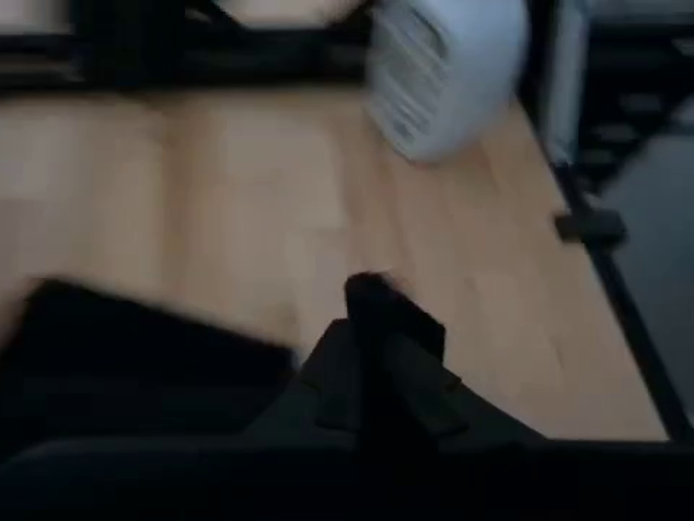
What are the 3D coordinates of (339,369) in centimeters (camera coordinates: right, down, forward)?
(-0.1, 1.8, 7.9)

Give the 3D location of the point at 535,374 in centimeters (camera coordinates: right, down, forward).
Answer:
(13.1, 7.9, 33.0)

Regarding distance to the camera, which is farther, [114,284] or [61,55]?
[61,55]

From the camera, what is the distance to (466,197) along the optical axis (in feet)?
1.320

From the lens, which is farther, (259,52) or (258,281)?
(259,52)

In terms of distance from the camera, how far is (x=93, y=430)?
28.0 centimetres

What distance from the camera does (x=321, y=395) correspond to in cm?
6.9

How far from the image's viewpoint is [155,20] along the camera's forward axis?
1.269 feet

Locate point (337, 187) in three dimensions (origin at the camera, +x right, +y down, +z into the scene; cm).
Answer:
(-0.8, -6.1, 39.4)

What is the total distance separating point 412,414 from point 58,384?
303 millimetres

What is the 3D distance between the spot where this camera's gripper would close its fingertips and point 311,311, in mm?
229

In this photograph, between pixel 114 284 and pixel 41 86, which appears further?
pixel 41 86

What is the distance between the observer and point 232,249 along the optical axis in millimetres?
355

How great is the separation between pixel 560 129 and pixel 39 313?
451mm

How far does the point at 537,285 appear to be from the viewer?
1.201ft

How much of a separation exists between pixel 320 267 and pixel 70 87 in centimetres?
29.0

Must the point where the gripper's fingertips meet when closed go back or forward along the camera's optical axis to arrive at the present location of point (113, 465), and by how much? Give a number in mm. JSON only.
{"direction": "back", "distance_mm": 75}

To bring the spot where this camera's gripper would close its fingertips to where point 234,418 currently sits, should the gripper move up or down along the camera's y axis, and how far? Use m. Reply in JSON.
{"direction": "down", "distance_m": 0.080}

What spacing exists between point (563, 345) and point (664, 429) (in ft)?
0.266

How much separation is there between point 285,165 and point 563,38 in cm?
26.5

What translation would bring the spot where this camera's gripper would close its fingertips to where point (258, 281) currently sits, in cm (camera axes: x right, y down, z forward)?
(-7.1, -0.5, 23.4)

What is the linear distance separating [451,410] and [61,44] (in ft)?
1.652

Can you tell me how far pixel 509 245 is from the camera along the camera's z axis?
0.382 meters

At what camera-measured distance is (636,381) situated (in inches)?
13.23

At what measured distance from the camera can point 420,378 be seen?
0.076m
